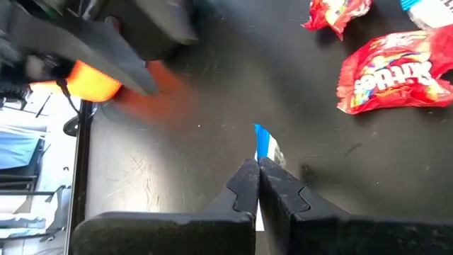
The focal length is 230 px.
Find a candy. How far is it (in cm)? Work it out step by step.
Position in the image: (392, 71)
Edges: (392, 34), (398, 106)
Size in pixels = sqrt((398 - 392)^2 + (106 - 34)^2) = 72 px
Real size ≈ 4.9 cm
Depth = focal length * real size / size in pixels = 230 * 4.9 / 72 = 15.7 cm
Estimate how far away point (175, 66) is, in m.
0.373
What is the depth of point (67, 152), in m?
3.302
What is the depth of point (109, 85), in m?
0.462
